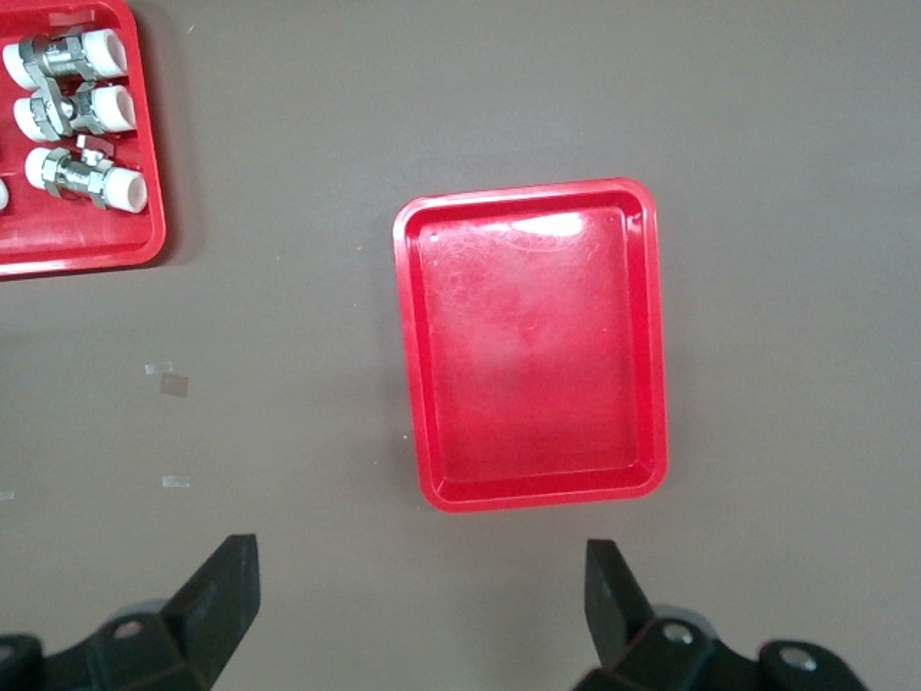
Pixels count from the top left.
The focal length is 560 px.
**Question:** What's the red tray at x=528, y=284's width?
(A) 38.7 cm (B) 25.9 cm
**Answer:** B

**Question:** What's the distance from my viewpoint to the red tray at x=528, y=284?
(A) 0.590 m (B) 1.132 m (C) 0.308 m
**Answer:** A

